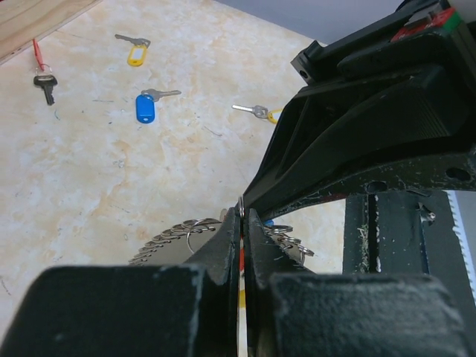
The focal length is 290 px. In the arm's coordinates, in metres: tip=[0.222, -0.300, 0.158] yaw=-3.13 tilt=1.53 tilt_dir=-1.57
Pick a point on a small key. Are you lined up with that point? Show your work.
Small key: at (47, 81)
Where the gripper would land if lowered straight down: (213, 296)
Gap right in the image ≈ -0.224 m
Gap up in the image ≈ 0.234 m
Image right, in the arm's axes = (cos(yaw), sin(yaw)) = (cos(-3.13), sin(-3.13)) = (-1.000, -0.012)
Image up, in the arm's axes = (-sin(yaw), cos(yaw)) = (0.012, -1.000)
Move = gap right · image right + gap up · image up = -0.224 · (-1.000, -0.012) + 0.234 · (0.012, -1.000) = (0.227, -0.231) m
Target = tip + move = (0.222, -0.300) + (0.227, -0.231) = (0.449, -0.531) m
Distance to move = √(0.227² + (-0.231)²) = 0.324 m
Lined up (within 0.02 m)? 0.324 ≥ 0.02, so no
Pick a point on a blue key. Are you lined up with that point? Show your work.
Blue key: at (144, 102)
Where the gripper would land if lowered straight down: (213, 296)
Gap right in the image ≈ -0.105 m
Gap up in the image ≈ 0.227 m
Image right, in the arm's axes = (cos(yaw), sin(yaw)) = (cos(-3.13), sin(-3.13)) = (-1.000, -0.012)
Image up, in the arm's axes = (-sin(yaw), cos(yaw)) = (0.012, -1.000)
Move = gap right · image right + gap up · image up = -0.105 · (-1.000, -0.012) + 0.227 · (0.012, -1.000) = (0.108, -0.226) m
Target = tip + move = (0.222, -0.300) + (0.108, -0.226) = (0.330, -0.526) m
Distance to move = √(0.108² + (-0.226)²) = 0.250 m
Lined up (within 0.02 m)? 0.250 ≥ 0.02, so no
